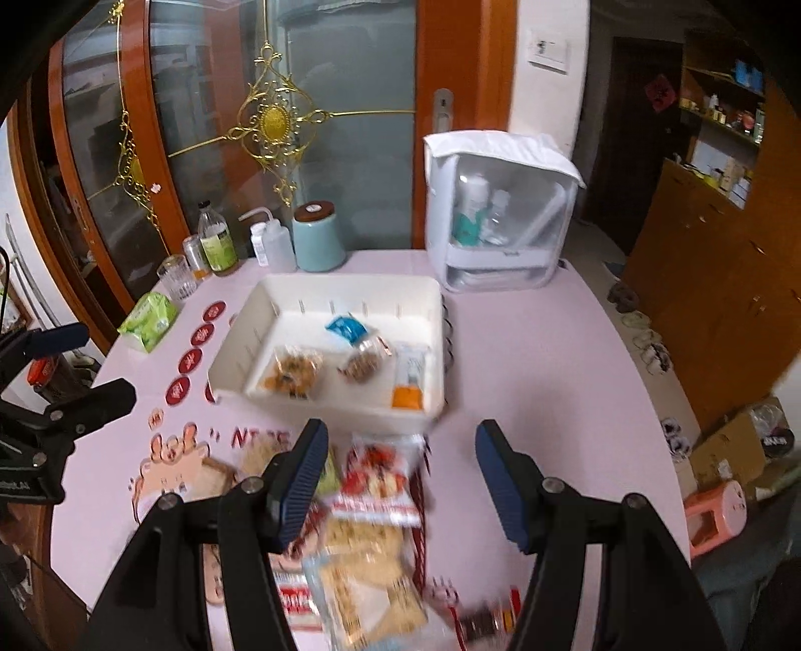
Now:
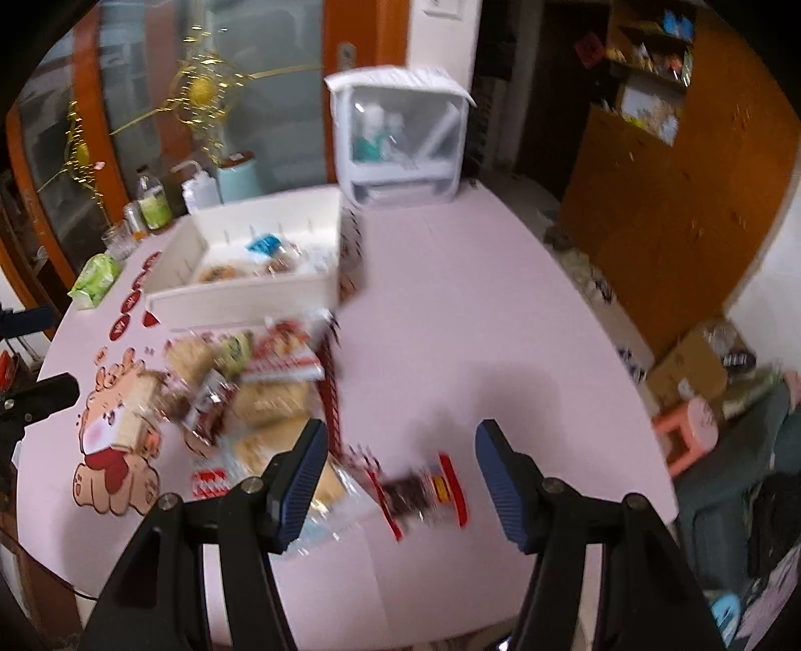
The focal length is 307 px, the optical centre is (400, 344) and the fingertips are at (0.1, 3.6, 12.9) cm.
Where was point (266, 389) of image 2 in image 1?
[358, 529]
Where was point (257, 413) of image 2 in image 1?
[347, 548]
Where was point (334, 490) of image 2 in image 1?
[417, 619]
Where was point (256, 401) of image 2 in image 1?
[347, 541]
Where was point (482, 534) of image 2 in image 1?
out of view
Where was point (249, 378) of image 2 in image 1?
[339, 514]
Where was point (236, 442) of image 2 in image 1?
[323, 569]
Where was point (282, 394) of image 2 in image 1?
[375, 538]
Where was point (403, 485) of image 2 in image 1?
[477, 618]
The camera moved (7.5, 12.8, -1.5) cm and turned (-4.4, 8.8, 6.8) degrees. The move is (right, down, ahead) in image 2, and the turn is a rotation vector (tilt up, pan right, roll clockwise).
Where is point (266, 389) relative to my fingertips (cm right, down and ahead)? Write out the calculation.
Same point in image 1: (358, 529)
Lens distortion: too large to triangulate
Depth ≈ 29.7 cm
Right of the camera ≈ -14.1 cm
Down from the camera ≈ 4.7 cm
Offset = (right, down, depth) - fingertips = (-14.1, 4.7, 29.7) - (0.1, 3.6, 12.9) = (-14.2, 1.1, 16.8) cm
Between the fingers? no
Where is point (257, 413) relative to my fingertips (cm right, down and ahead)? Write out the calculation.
Same point in image 1: (347, 548)
Lens distortion: too large to triangulate
Depth ≈ 28.6 cm
Right of the camera ≈ -14.8 cm
Down from the camera ≈ 7.1 cm
Offset = (right, down, depth) - fingertips = (-14.8, 7.1, 28.6) - (0.1, 3.6, 12.9) = (-14.9, 3.5, 15.7) cm
Between the fingers? no
